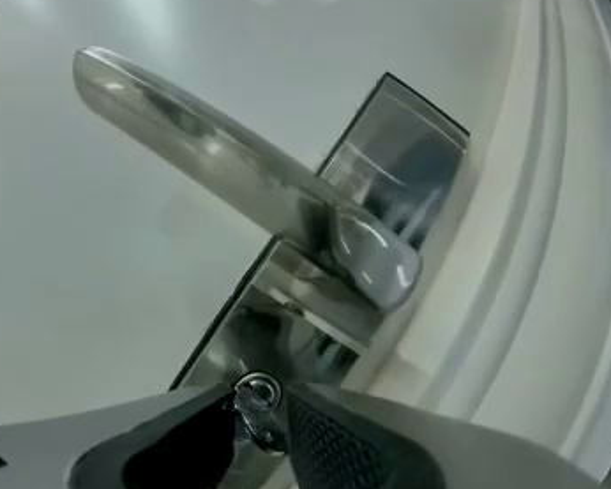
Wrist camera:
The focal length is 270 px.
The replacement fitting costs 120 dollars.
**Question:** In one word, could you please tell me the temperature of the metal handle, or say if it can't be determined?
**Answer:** Unknown

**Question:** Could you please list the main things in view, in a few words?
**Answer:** Door, metal handle, backplate, door frame, key, gripper fingers

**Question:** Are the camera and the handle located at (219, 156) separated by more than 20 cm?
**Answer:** No

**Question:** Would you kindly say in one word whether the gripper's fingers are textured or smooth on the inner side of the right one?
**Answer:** Textured

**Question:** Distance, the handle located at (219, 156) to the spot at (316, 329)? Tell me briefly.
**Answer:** Estimated: 9.0 cm.

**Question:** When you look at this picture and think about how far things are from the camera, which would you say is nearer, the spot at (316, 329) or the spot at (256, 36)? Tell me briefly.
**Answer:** The spot at (316, 329), by the look of it.

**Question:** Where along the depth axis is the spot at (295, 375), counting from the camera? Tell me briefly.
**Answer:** Somewhere near 12.0 cm.

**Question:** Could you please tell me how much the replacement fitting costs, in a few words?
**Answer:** 120 dollars

